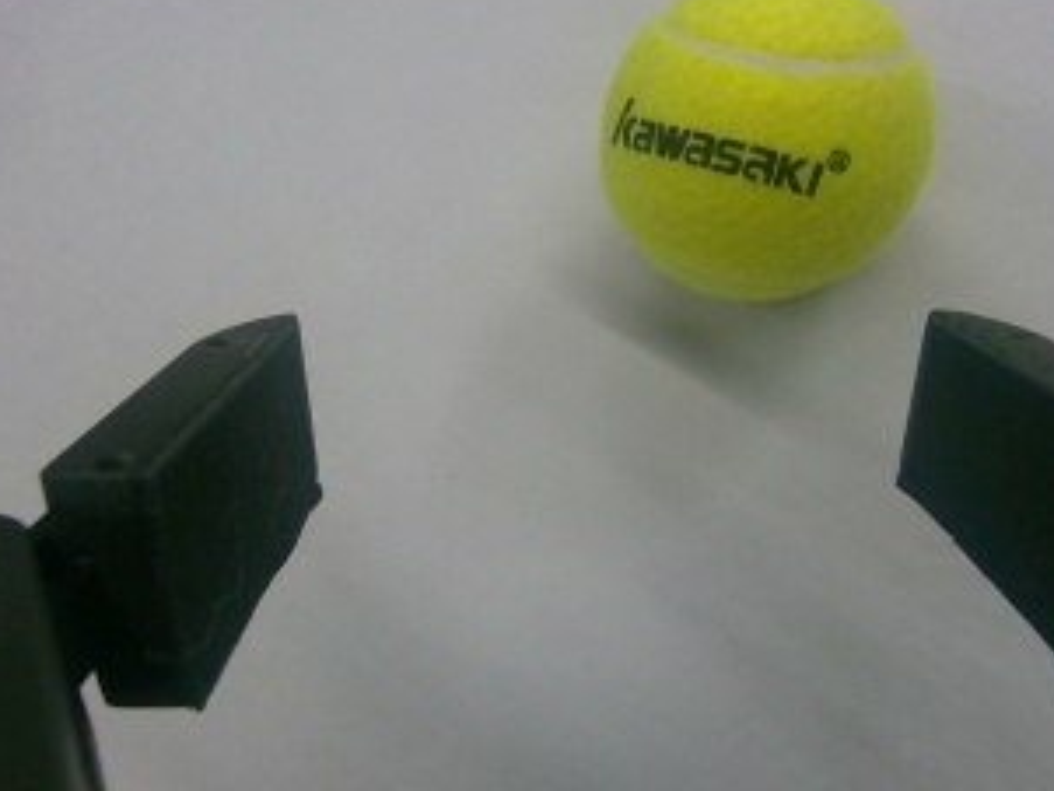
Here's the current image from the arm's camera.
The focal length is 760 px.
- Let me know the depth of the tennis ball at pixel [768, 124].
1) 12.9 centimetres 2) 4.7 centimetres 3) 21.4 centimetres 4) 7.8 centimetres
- 1) 12.9 centimetres
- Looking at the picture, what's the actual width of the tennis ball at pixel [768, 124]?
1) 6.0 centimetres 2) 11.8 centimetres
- 1) 6.0 centimetres
